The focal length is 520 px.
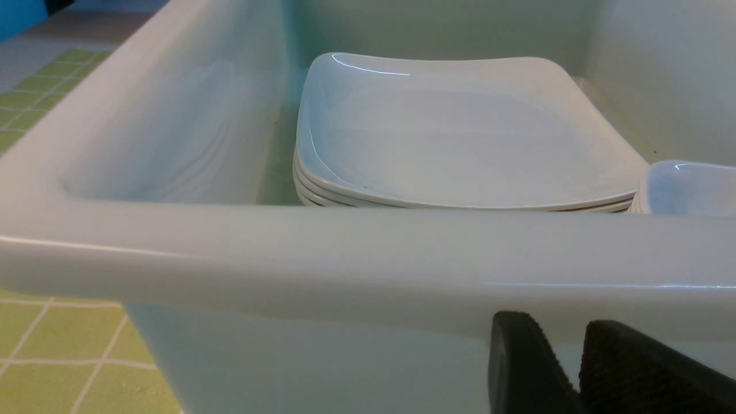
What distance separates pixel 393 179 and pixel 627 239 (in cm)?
22.4

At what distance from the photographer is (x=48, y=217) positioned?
0.439 ft

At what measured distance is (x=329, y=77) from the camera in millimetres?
468

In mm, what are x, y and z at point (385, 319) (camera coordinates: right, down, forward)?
(3, 25, 119)

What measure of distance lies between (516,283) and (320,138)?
28.5cm

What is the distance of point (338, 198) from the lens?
1.014ft

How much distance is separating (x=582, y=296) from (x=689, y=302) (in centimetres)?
2.3

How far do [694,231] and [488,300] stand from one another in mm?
58

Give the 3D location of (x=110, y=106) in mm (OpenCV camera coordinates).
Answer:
(-94, -39, 189)

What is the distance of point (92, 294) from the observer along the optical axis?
0.409 feet

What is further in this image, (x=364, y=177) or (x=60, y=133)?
(x=364, y=177)

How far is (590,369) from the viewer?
111 mm

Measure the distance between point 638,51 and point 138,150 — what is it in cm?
46.5

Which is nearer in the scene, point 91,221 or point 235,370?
point 91,221

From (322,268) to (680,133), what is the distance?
41.0 centimetres

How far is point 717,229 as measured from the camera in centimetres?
13.1

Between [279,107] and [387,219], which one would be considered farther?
[279,107]

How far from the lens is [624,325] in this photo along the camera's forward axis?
111mm

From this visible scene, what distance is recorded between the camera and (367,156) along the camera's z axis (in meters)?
0.370

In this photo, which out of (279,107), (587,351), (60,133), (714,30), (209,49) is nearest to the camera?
(587,351)

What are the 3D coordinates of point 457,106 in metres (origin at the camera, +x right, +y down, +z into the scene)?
(0.076, -0.092, 0.448)

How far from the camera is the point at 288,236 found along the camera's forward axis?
0.407ft

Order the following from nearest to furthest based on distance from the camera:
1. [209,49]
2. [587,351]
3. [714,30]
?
[587,351] < [209,49] < [714,30]
